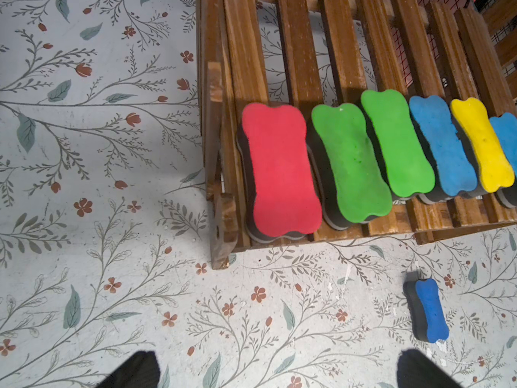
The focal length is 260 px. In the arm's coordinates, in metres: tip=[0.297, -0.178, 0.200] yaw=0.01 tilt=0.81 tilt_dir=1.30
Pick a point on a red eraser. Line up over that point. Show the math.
Red eraser: pixel (280, 175)
Going straight down, the gripper lands at: (223, 325)
Offset right in the image ≈ 0.008 m
Offset up in the image ≈ 0.078 m
Image right, in the arm's axes = (cos(yaw), sin(yaw)) = (cos(0.01), sin(0.01)) = (1.000, 0.010)
Image up, in the arm's axes = (-sin(yaw), cos(yaw)) = (-0.010, 1.000)
Move = offset right × image right + offset up × image up = 0.008 × (1.000, 0.010) + 0.078 × (-0.010, 1.000) = (0.007, 0.078) m
Goal = tip + move = (0.297, -0.178) + (0.007, 0.078) = (0.304, -0.100) m
Distance to move = √(0.007² + 0.078²) = 0.078 m
Lined up to begin with (within 0.02 m)? 0.078 ≥ 0.02, so no
